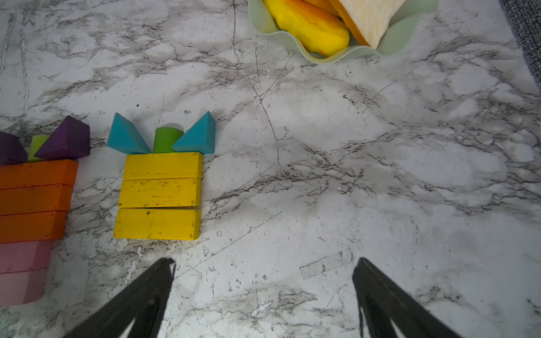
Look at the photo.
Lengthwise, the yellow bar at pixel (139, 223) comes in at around 0.09 meters.
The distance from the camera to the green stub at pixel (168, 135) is 0.23 meters.
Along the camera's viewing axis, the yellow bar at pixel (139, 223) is 0.21 meters out.
